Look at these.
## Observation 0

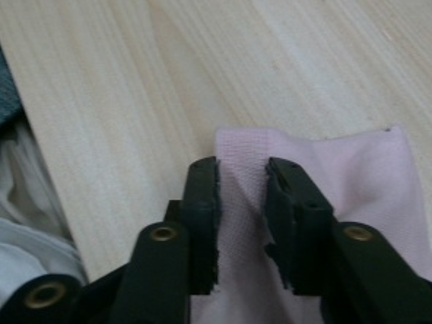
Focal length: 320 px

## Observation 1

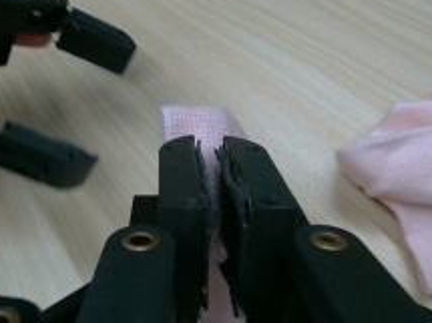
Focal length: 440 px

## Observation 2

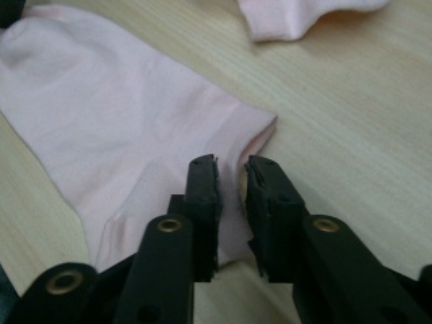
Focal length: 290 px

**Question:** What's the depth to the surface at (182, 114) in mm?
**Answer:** ~129 millimetres.

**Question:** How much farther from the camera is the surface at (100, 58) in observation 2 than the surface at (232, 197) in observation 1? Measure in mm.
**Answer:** 65 millimetres.

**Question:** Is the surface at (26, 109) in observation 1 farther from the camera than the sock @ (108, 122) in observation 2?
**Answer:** Yep.

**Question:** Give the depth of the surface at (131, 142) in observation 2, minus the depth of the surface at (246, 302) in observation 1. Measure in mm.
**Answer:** 54 millimetres.

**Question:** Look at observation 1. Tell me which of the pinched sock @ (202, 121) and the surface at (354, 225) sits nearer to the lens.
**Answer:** The pinched sock @ (202, 121).

